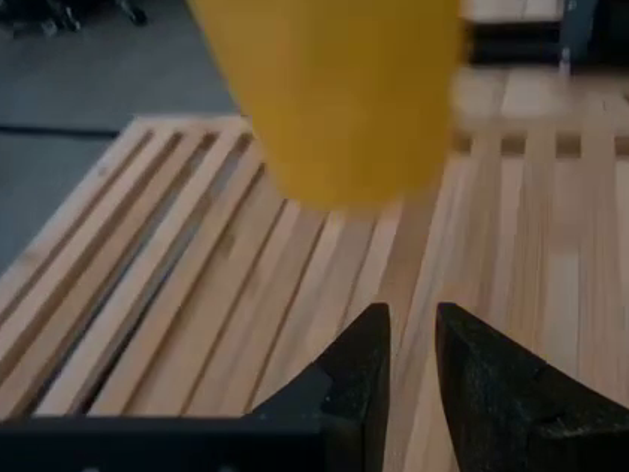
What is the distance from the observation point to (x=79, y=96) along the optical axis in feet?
8.659

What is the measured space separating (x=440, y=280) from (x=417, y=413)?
5.8 centimetres

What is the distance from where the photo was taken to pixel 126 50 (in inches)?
112.93

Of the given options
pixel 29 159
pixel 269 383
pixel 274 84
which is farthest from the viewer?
pixel 29 159

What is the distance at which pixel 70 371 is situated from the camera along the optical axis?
227 millimetres

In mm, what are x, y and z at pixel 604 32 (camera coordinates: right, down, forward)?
(317, -224, 495)

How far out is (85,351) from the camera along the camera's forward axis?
0.764ft

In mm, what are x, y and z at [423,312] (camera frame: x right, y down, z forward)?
(45, 32, 194)

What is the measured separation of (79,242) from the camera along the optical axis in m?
0.289

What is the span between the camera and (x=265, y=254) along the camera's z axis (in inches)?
9.56

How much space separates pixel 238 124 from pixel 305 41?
8.11 inches

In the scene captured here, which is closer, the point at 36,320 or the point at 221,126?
the point at 36,320

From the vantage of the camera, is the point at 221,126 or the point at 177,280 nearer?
the point at 177,280

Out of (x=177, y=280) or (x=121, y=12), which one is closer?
(x=177, y=280)

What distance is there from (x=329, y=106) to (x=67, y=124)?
2651mm

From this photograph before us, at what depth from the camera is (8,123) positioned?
105.04 inches

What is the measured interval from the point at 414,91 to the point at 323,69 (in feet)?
0.095

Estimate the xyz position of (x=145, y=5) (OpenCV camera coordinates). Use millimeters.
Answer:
(-1064, -1475, 3257)

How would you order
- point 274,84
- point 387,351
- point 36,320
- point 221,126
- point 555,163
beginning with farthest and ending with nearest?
point 221,126 > point 36,320 > point 555,163 > point 274,84 > point 387,351

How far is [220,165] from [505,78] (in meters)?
0.403

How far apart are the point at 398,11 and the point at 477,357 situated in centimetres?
9.3

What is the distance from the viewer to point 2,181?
231.6cm

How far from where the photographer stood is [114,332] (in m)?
0.235
